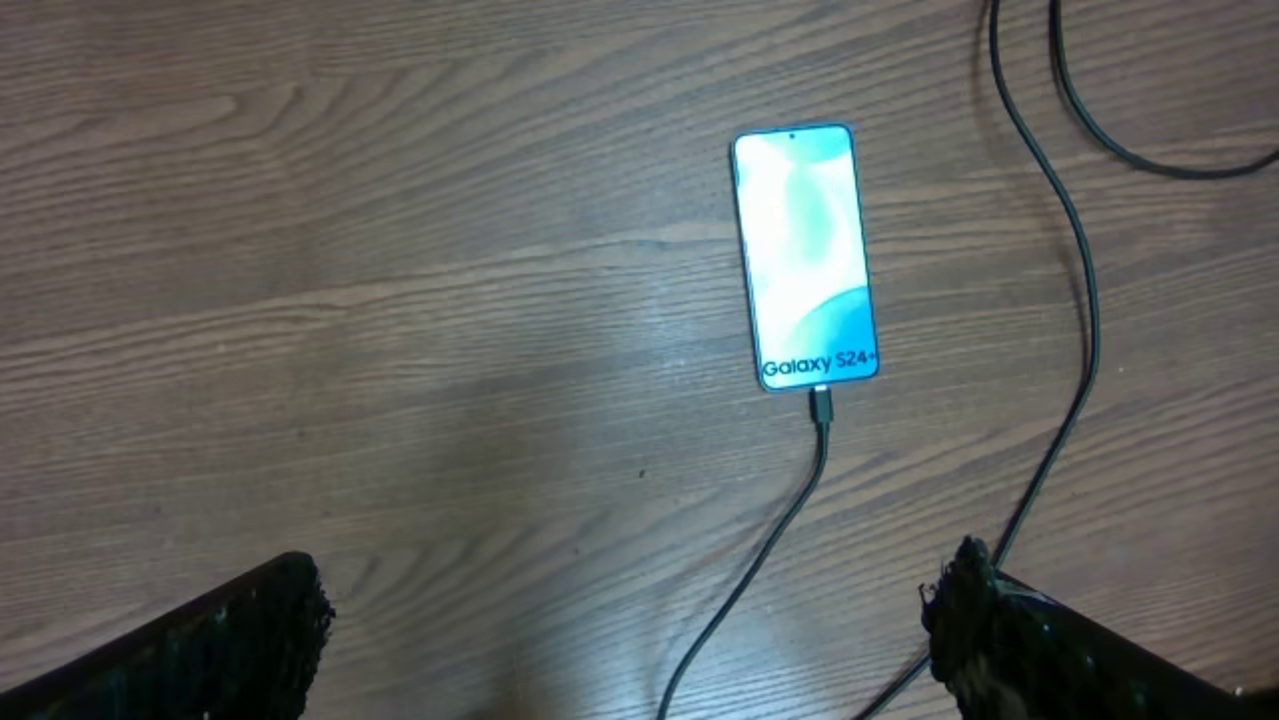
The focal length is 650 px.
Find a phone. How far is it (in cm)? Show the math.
Location: (792, 161)
Edges: (790, 129), (820, 385)
Span in the image = sqrt((820 - 790)**2 + (385 - 129)**2) = 258 px
True span ~ 15.8 cm
Distance from the camera = focal length * true span / span in the image = 650 * 15.8 / 258 = 39.8 cm
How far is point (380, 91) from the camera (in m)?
0.387
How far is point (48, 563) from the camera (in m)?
0.376
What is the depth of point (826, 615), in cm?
40.6
